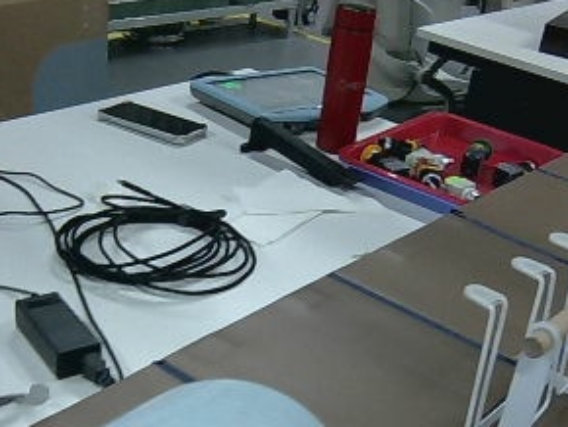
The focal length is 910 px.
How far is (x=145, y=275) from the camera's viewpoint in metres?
1.015

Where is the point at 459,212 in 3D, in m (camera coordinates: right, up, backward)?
(0.214, 0.001, -1.106)

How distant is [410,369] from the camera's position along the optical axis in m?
0.786

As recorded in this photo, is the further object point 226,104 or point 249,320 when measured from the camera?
point 226,104

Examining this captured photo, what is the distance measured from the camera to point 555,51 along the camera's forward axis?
7.012ft

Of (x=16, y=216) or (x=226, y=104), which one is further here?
(x=226, y=104)

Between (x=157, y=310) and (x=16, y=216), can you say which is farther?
(x=16, y=216)

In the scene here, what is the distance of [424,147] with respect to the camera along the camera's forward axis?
139.1 centimetres

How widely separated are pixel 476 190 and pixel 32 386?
0.714 m

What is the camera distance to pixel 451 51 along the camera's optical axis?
224.4 cm

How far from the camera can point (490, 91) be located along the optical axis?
226.0cm

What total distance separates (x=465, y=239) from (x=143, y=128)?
0.592m

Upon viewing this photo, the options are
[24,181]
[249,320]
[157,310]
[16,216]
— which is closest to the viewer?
[249,320]

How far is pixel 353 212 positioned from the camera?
1253 millimetres

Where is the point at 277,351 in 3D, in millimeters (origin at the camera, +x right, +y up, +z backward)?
(-6, -121, -788)

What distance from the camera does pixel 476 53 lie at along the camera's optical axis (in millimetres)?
2184

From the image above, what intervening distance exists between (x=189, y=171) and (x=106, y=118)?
0.214m

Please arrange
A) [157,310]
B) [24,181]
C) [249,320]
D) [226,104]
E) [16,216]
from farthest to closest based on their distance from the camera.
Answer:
[226,104], [24,181], [16,216], [157,310], [249,320]

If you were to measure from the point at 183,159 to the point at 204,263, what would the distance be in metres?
0.322

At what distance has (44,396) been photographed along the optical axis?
81.2cm

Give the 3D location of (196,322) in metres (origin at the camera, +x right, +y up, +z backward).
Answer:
(-0.092, -0.115, -0.960)

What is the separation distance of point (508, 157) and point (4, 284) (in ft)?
2.732

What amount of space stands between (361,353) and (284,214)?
0.441 m
